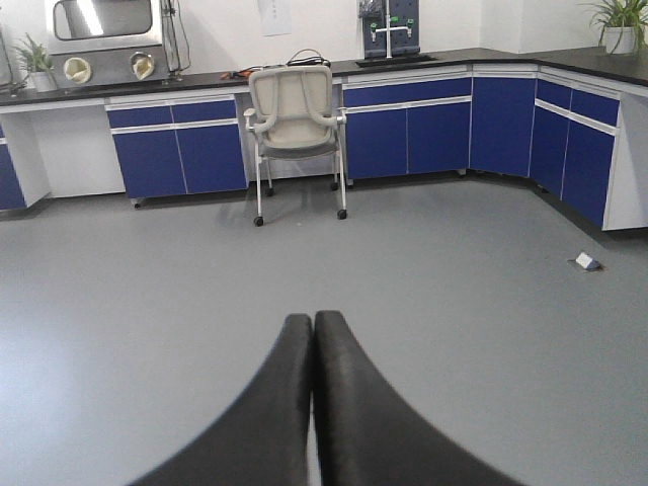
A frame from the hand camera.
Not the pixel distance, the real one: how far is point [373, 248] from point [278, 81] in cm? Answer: The distance is about 97 centimeters.
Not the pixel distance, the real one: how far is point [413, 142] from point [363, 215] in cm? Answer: The distance is about 67 centimeters.
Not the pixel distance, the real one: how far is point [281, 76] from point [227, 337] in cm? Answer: The distance is about 136 centimeters.
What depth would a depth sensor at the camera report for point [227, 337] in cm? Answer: Close to 180 centimeters.
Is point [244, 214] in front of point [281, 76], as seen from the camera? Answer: no
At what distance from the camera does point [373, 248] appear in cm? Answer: That's 239 centimeters.
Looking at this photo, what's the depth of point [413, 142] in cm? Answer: Estimated at 314 centimeters.
